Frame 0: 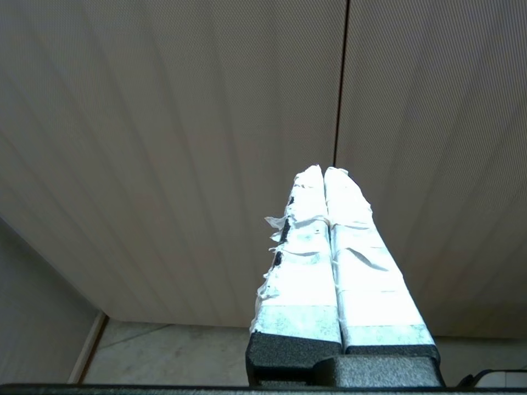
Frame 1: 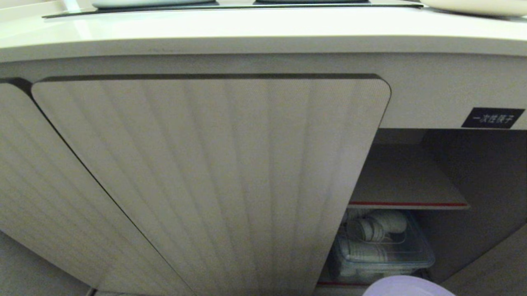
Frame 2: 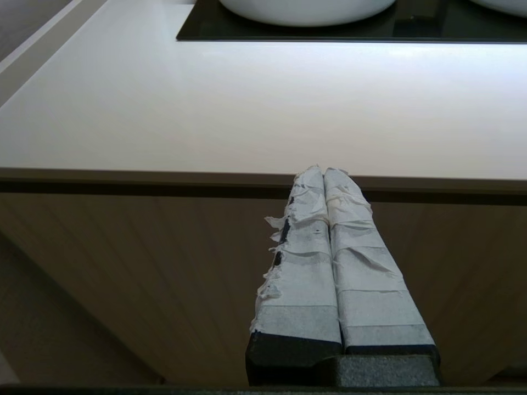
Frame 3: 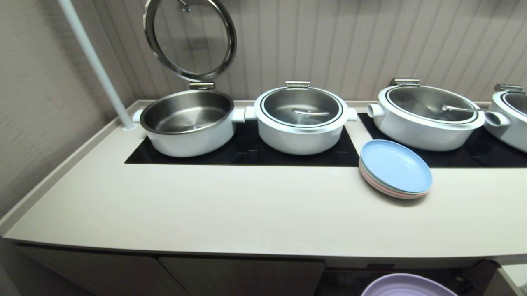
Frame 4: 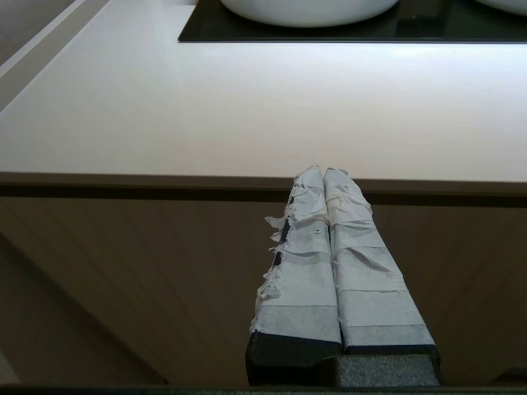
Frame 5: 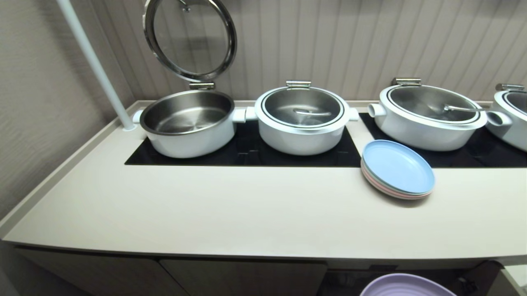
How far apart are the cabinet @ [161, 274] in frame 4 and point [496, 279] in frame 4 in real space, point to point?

It comes to 17.3 inches.

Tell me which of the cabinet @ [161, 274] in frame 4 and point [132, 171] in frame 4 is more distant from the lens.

The cabinet @ [161, 274] in frame 4 is farther.

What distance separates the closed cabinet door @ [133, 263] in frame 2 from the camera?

Looks like 19.7 inches.

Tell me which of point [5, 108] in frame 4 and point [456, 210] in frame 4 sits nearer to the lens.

Going with point [456, 210] in frame 4.

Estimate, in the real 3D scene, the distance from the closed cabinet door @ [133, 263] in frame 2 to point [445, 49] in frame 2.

Approximately 19.8 inches.

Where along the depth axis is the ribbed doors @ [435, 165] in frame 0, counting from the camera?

Its depth is about 13.1 inches.

